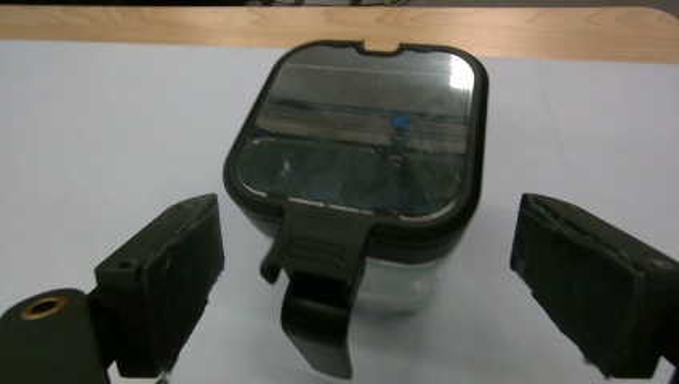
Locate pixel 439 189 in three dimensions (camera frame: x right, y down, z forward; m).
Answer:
(0.027, -0.001, 0.092)

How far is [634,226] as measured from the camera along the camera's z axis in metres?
0.165

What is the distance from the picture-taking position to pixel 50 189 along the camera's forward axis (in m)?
0.229

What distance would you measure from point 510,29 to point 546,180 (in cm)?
16.2

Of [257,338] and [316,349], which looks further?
[257,338]

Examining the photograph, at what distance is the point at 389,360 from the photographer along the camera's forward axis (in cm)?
14.9

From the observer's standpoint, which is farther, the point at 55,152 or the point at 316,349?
the point at 55,152

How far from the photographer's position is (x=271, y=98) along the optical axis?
11.9 centimetres

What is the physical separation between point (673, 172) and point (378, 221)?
184 mm

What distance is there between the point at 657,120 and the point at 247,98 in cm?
25.2

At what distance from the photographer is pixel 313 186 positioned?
0.322ft

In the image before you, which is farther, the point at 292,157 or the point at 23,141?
the point at 23,141

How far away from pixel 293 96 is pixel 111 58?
10.70 inches

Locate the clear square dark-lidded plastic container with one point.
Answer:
(361, 160)

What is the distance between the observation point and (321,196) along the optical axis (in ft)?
0.315

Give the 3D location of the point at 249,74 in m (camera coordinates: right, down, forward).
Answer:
(-0.068, -0.089, 0.264)

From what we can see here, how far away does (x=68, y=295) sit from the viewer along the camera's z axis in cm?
6.4

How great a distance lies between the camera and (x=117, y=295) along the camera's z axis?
0.205ft
